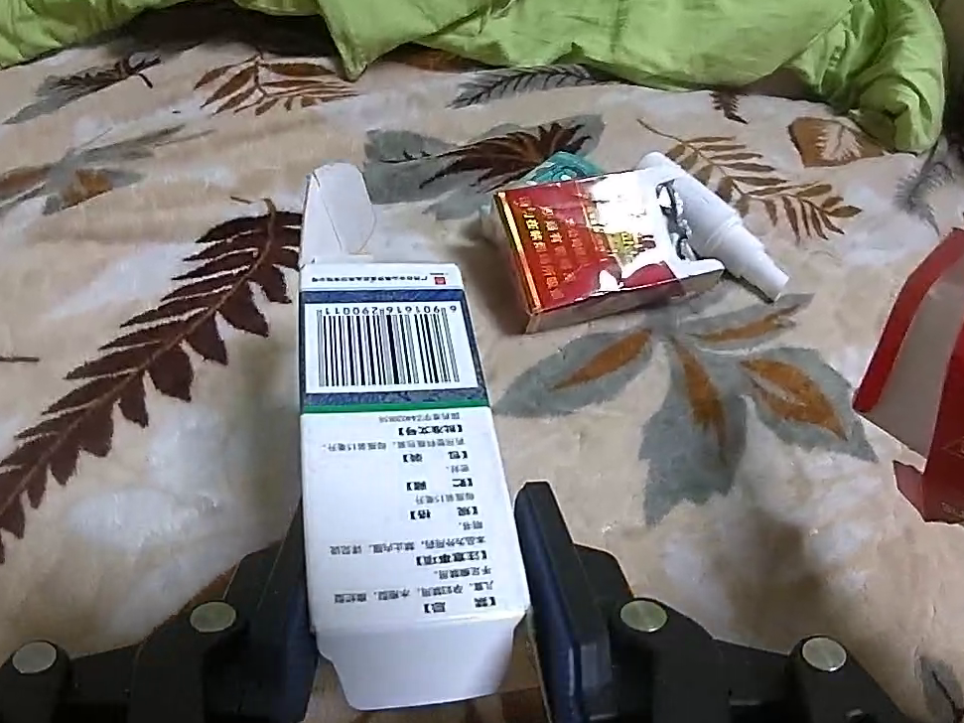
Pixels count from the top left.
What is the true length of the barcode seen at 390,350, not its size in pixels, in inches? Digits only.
1.2
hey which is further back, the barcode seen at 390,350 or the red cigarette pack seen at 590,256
red cigarette pack
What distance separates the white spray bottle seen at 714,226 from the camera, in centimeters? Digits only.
26.9
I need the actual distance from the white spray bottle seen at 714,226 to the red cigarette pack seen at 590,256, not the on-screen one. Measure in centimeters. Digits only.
8.5
